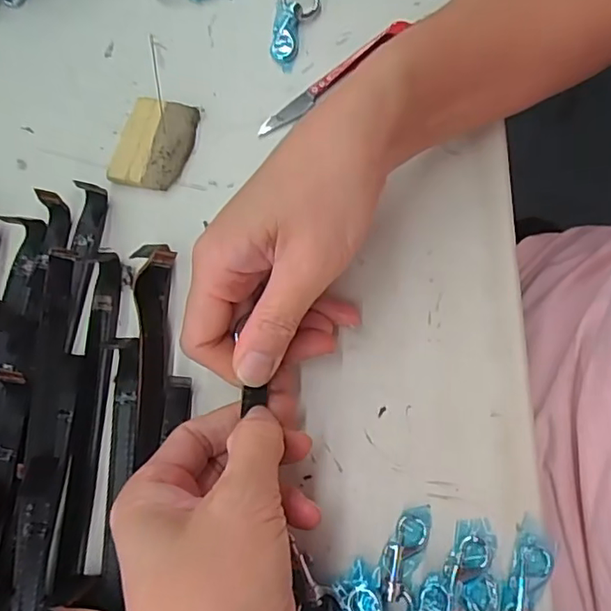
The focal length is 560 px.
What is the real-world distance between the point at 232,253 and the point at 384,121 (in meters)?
0.080

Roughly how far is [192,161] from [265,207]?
0.115 m

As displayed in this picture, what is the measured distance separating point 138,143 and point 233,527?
225mm

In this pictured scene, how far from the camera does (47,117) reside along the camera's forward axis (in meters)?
0.333

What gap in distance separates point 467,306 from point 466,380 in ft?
0.123

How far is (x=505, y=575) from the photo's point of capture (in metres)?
0.235

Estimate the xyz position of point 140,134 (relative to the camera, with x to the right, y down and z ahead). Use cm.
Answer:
(-9.2, -9.5, 31.6)

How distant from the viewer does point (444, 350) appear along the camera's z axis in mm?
270

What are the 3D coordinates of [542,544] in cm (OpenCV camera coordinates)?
(10.3, 10.4, 23.7)

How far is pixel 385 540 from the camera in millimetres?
245

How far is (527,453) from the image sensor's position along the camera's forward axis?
25.1 cm

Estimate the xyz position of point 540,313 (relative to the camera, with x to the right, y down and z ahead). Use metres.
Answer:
(0.152, 0.005, 0.355)

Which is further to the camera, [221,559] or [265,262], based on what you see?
[265,262]

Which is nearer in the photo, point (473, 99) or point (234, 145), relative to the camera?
point (473, 99)

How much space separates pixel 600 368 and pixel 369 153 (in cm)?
15.0

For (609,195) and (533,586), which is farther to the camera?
(609,195)

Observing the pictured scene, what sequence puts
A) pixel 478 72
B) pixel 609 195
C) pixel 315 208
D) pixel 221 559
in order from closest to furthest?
1. pixel 221 559
2. pixel 315 208
3. pixel 478 72
4. pixel 609 195

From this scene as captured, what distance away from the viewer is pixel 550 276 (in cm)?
37.4

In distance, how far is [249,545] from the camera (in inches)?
6.67

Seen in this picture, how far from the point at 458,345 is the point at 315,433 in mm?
82

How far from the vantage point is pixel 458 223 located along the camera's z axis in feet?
0.945

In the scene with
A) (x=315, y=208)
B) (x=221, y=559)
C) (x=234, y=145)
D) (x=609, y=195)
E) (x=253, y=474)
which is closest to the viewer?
(x=221, y=559)

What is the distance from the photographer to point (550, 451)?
0.985ft
